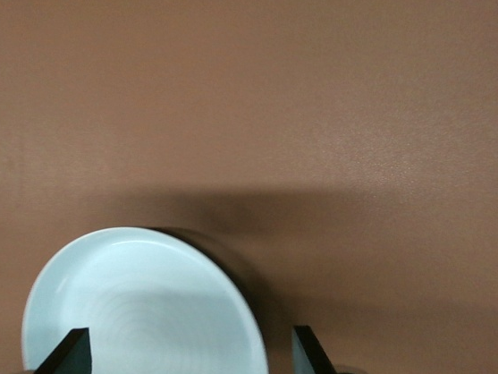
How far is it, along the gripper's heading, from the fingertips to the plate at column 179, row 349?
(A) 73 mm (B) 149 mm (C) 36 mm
(A)
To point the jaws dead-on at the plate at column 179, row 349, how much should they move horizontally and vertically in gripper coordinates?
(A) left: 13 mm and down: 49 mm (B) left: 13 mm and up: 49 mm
(A)
